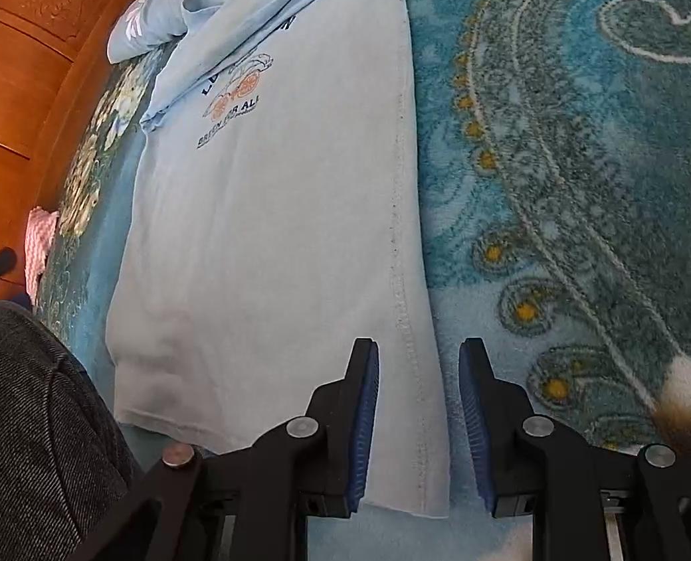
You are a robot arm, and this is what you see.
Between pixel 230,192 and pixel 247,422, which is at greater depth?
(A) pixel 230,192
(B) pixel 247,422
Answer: (A) pixel 230,192
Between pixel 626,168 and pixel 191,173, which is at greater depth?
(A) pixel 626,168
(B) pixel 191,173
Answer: (B) pixel 191,173
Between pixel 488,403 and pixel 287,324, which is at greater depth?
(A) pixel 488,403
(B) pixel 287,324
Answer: (B) pixel 287,324
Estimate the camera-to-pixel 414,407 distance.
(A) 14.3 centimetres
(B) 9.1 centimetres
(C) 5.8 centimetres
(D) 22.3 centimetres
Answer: (A) 14.3 centimetres
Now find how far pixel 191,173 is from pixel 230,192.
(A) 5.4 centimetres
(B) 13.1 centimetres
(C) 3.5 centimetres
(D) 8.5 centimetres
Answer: (D) 8.5 centimetres
